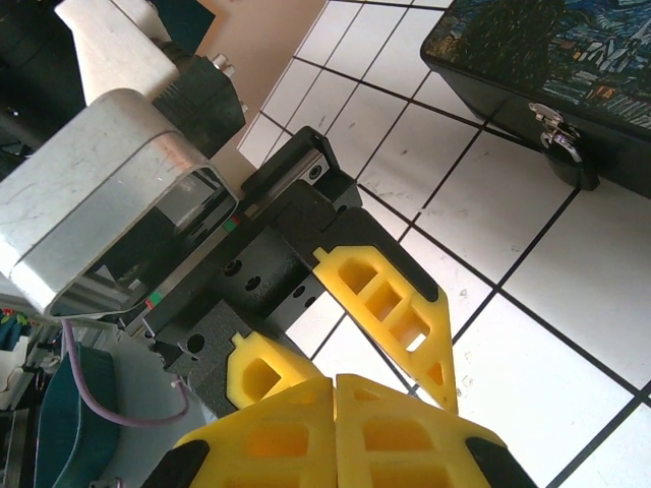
Q1. Depth of the spot at <73, 188> from the viewer? Answer in a sentence.
A1. Along the camera's viewing axis, the spot at <73, 188> is 70 mm out.

Q2. Find the real distance, not the image one, between the small silvery fitting at pixel <554, 128> and the spot at <330, 272>. Answer in a sentence.
A2. The distance separating the small silvery fitting at pixel <554, 128> and the spot at <330, 272> is roughly 182 mm.

Q3. From where the camera stands, is the small silvery fitting at pixel <554, 128> or the spot at <321, 180> closer? Answer in a sentence.
A3. Between the small silvery fitting at pixel <554, 128> and the spot at <321, 180>, the one more in the foreground is the spot at <321, 180>.

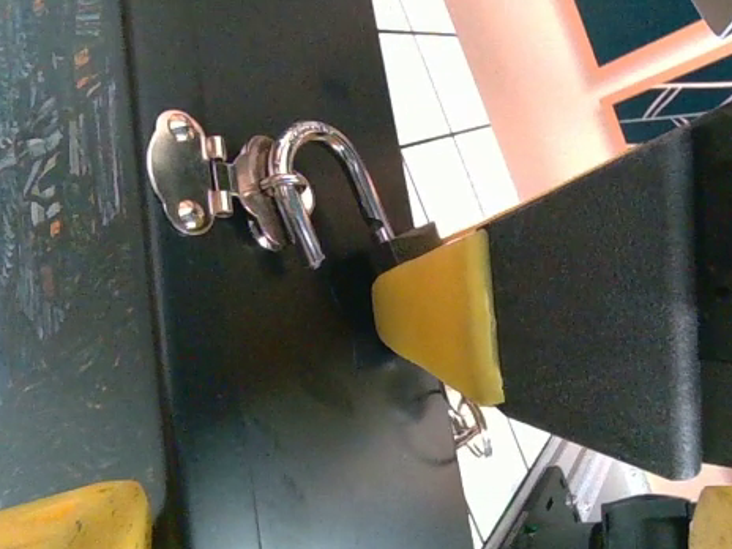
Q4. Depth of the spot at <243, 513> from the viewer? Answer in a sentence.
A4. Along the camera's viewing axis, the spot at <243, 513> is 103 mm out.

Q5. Find the real distance, not the image one, between the swirly blue-and-yellow lid at pixel <7, 221> and the spot at <567, 492>. Answer in a sentence.
A5. The distance separating the swirly blue-and-yellow lid at pixel <7, 221> and the spot at <567, 492> is roughly 549 mm.

Q6. From where the camera stands, is the spot at <534, 319> or the spot at <376, 463> closer? Answer in a sentence.
A6. Between the spot at <534, 319> and the spot at <376, 463>, the one more in the foreground is the spot at <534, 319>.

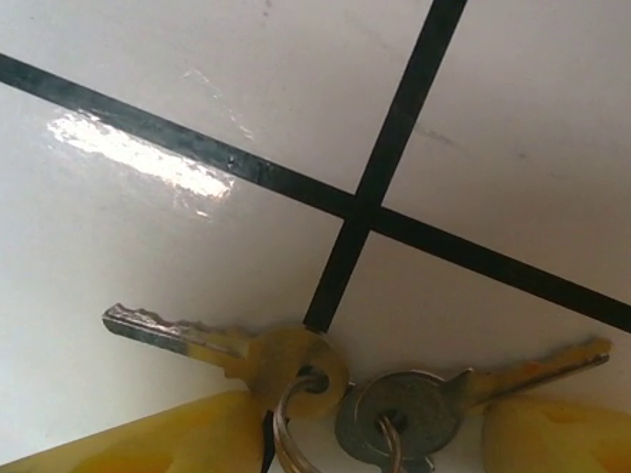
Q7. Depth of the silver key at pixel <402, 422> from the viewer? Answer in a sentence.
A7. Along the camera's viewing axis, the silver key at pixel <402, 422> is 86 mm out.

Q8. Find the real distance, not the image one, between the keys at pixel <367, 407> and the spot at <472, 17>. Answer in a sentence.
A8. The distance separating the keys at pixel <367, 407> and the spot at <472, 17> is roughly 58 mm.

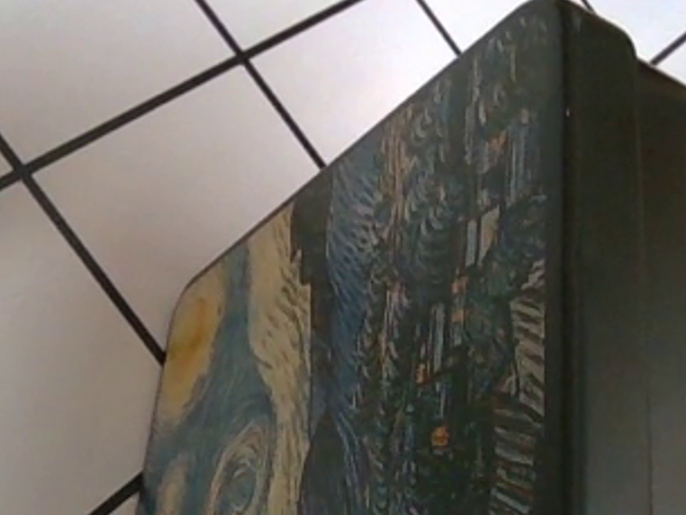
Q9. Depth of the spot at <10, 151> from the viewer? Answer in a sentence.
A9. Along the camera's viewing axis, the spot at <10, 151> is 282 mm out.

Q10. Find the real distance, not the image one, between the spot at <486, 201> and the spot at <417, 266>. Answer in a sentence.
A10. The distance separating the spot at <486, 201> and the spot at <417, 266> is roughly 20 mm.

